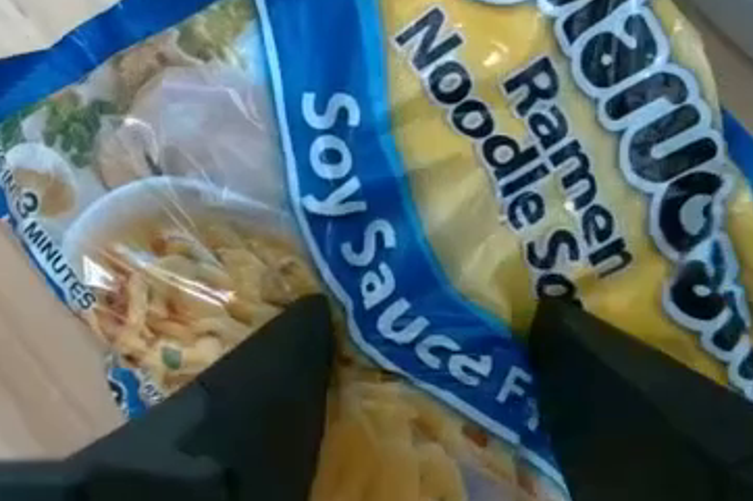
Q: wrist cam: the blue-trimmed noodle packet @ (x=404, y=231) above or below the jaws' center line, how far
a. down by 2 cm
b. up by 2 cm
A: b. up by 2 cm
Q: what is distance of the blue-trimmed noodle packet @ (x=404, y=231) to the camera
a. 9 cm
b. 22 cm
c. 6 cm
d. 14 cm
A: a. 9 cm
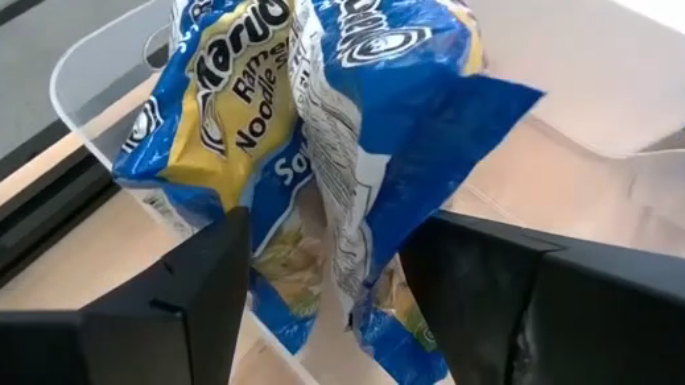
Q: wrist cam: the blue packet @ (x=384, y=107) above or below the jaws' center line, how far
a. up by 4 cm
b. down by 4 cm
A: a. up by 4 cm
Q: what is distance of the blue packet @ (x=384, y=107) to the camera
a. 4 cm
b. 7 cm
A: b. 7 cm
